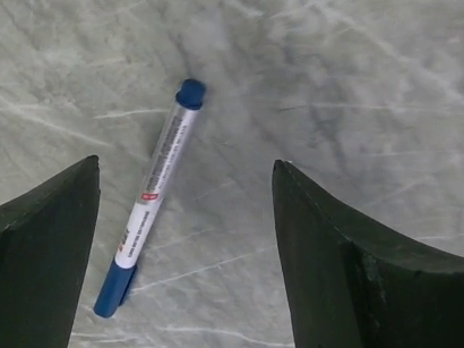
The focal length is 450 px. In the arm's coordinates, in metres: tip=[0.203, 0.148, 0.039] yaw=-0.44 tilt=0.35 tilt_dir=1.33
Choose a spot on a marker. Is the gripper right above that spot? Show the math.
Marker: at (189, 98)
Going straight down, the gripper lands at: (190, 132)
Error right in the picture ≈ 0.000 m
Error up in the picture ≈ 0.014 m
Picture right, in the arm's axes = (cos(yaw), sin(yaw)) = (cos(-0.44), sin(-0.44)) = (0.905, -0.426)
Picture up, in the arm's axes = (-sin(yaw), cos(yaw)) = (0.426, 0.905)
Move = error right × picture right + error up × picture up = 0.000 × (0.905, -0.426) + 0.014 × (0.426, 0.905) = (0.006, 0.013) m
New position = tip + move = (0.203, 0.148) + (0.006, 0.013) = (0.209, 0.161) m
Length of the move = √(0.006² + 0.013²) = 0.014 m
Lined up (within 0.02 m)? 0.014 < 0.02, so yes
